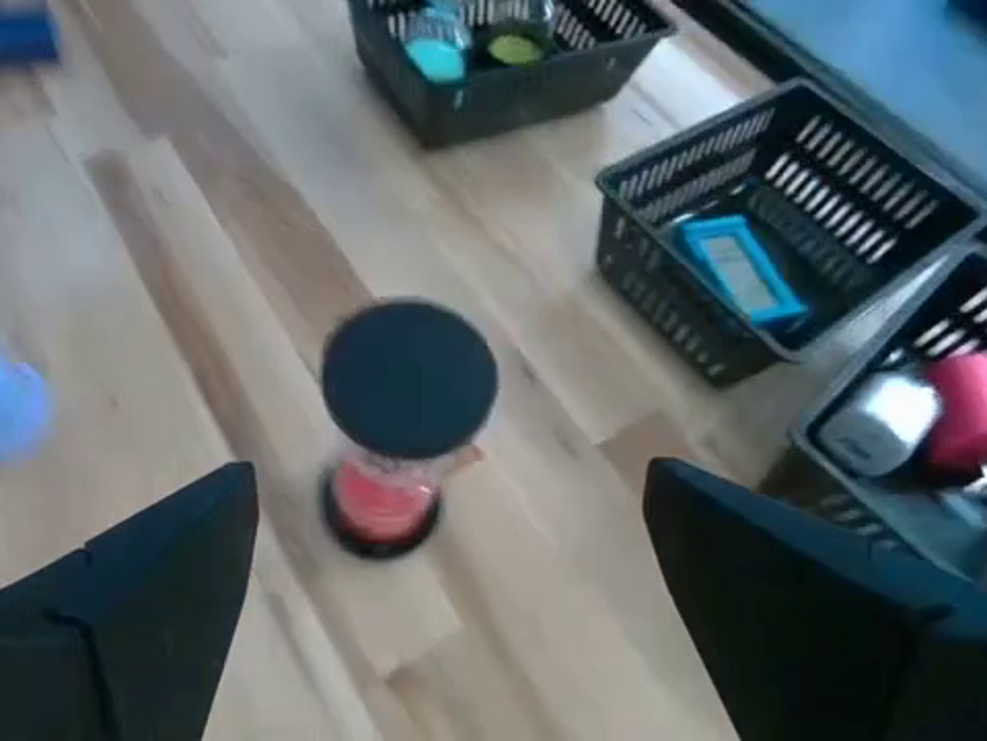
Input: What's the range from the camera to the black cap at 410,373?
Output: Roughly 6.8 inches.
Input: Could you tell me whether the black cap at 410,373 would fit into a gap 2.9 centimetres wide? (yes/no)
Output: no
